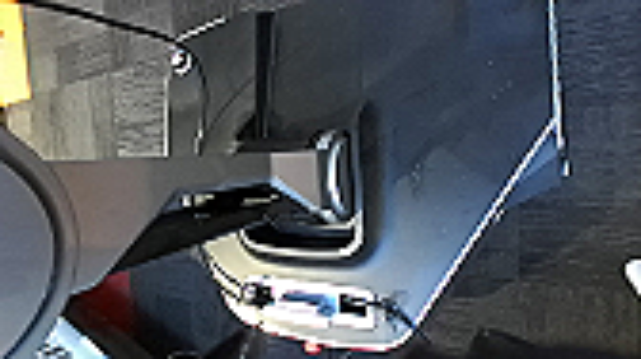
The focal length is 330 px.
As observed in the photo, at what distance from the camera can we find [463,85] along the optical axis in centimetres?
41.2

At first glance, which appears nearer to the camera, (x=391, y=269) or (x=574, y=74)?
(x=391, y=269)

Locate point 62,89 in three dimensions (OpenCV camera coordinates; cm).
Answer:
(-98.4, -36.8, 131.1)

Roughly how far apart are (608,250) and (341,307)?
0.507m

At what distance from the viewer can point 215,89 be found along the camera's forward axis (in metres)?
0.616

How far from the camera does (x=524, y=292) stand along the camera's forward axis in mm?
667

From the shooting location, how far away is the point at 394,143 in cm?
45.0

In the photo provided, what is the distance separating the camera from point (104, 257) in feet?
0.640

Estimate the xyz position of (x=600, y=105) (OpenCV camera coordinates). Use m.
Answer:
(0.500, -0.134, 0.570)

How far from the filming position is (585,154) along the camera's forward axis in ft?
1.928

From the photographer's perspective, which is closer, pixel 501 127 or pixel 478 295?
pixel 501 127

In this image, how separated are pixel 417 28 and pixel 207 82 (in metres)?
0.383

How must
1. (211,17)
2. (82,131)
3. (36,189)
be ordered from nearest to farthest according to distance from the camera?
1. (36,189)
2. (211,17)
3. (82,131)

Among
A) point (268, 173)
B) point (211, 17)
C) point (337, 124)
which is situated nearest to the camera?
point (268, 173)

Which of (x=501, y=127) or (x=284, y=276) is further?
(x=284, y=276)

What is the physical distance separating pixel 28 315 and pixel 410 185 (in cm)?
39.1

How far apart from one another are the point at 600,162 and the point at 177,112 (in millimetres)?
785

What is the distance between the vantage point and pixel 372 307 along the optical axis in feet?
1.490

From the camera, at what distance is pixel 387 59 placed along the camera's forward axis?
0.460m

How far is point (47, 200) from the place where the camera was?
15.8 cm

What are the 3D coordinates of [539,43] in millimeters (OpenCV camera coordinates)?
(260, -158, 376)

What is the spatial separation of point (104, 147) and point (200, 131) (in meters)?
0.828

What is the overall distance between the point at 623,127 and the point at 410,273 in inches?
18.49
